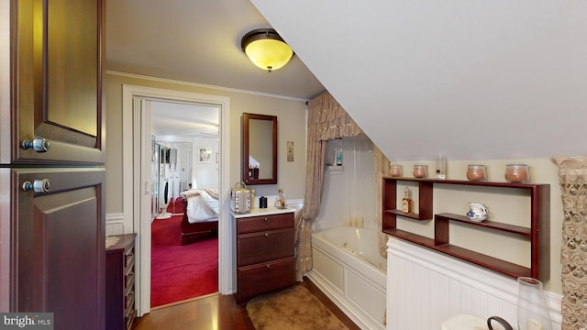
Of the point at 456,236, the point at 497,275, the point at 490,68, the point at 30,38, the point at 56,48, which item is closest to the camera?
the point at 30,38

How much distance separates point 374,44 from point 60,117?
1.08m

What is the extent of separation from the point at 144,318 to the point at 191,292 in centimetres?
48

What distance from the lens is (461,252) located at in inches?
47.3

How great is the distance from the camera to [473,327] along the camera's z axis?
3.42 ft

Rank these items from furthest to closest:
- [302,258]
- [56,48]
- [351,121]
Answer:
[302,258] > [351,121] > [56,48]

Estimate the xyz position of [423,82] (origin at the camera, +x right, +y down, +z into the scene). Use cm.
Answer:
(56, -35, 101)

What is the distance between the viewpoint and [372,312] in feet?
6.45

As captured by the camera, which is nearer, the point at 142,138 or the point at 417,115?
the point at 417,115

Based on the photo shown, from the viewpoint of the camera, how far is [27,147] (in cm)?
49

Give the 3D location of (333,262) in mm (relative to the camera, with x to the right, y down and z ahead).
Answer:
(426, 1042, 2486)

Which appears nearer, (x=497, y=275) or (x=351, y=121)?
(x=497, y=275)

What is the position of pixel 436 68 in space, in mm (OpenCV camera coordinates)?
(567, -385, 927)

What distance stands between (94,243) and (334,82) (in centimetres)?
125

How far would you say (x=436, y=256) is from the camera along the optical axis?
1319 mm

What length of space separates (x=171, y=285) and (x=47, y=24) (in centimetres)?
290

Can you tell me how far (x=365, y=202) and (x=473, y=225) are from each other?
193 cm

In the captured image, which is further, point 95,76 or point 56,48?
point 95,76

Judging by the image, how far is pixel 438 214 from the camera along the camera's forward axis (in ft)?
4.34

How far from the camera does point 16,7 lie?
18.2 inches

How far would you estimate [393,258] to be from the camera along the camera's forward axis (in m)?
1.58

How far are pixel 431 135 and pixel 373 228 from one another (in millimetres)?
2092

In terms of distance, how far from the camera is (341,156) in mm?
3270
